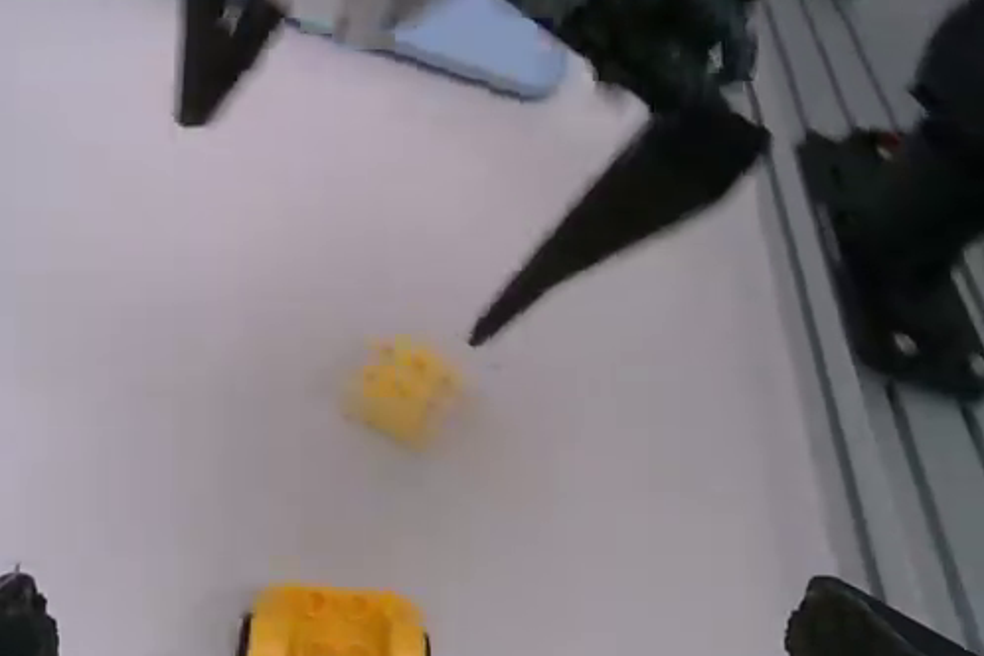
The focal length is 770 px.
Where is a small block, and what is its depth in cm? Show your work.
Position in the image: (406, 388)
Edges: (375, 432), (431, 348)
Span in the image = √((431 − 375)² + (432 − 348)²) = 101 px
Real span ≈ 4.4 cm
Depth = focal length × real span / span in the image = 770 × 4.4 / 101 = 33.5 cm
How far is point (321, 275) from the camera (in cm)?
37.8
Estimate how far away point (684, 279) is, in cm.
44.6
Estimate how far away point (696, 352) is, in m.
0.409
